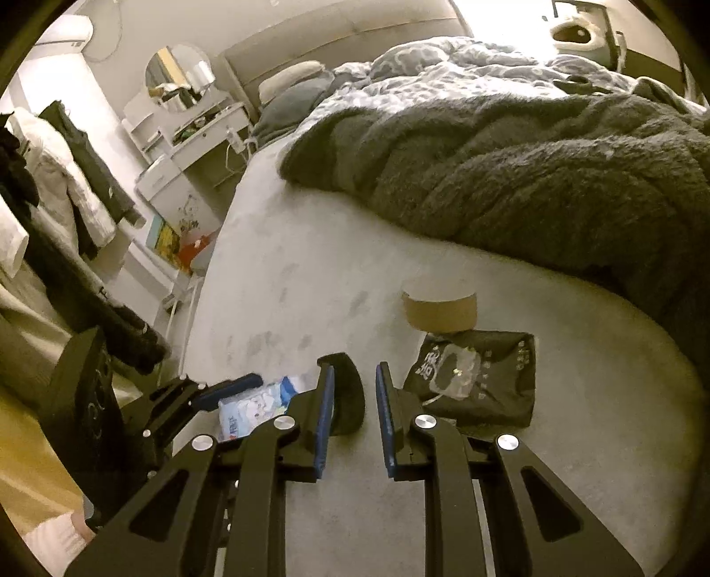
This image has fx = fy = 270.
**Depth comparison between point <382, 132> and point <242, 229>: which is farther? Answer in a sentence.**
Looking at point <382, 132> and point <242, 229>, the one further back is point <242, 229>.

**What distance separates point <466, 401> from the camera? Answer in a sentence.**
From the lens, point <466, 401> is about 12.5 cm away.

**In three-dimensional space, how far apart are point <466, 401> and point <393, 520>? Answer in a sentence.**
As the crow flies, point <466, 401> to point <393, 520> is 7.7 cm.

